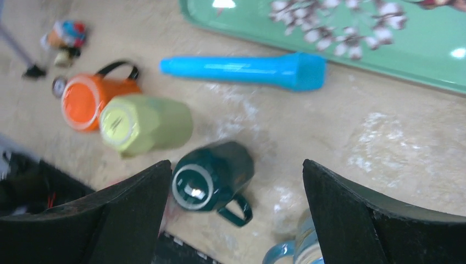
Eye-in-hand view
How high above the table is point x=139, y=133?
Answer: Its height is 107mm.
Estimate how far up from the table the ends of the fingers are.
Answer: The tips are 197mm up.
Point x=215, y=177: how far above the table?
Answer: Its height is 108mm.
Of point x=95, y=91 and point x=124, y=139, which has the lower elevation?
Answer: Point x=95, y=91 is lower.
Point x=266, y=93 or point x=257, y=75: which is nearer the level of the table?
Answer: Point x=266, y=93 is lower.
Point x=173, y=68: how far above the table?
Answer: Its height is 28mm.
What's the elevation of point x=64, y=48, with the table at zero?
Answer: Its height is 19mm.
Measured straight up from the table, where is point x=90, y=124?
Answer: It's 85mm up.
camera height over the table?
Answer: The camera is at 336mm.
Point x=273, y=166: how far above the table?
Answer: It's 0mm up.
